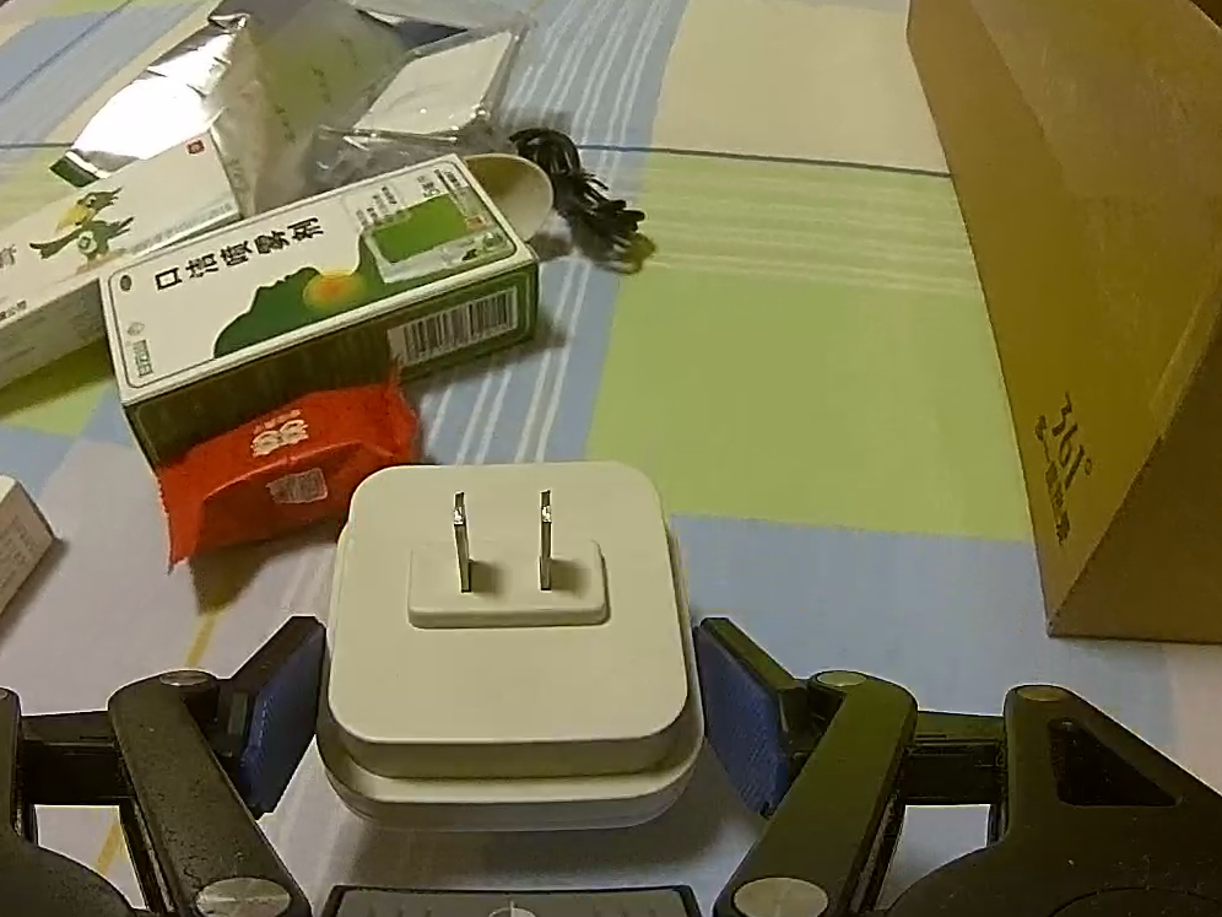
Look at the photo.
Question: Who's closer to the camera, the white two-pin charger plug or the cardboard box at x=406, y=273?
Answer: the white two-pin charger plug

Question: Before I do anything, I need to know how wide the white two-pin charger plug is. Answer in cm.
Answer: 5.0 centimetres

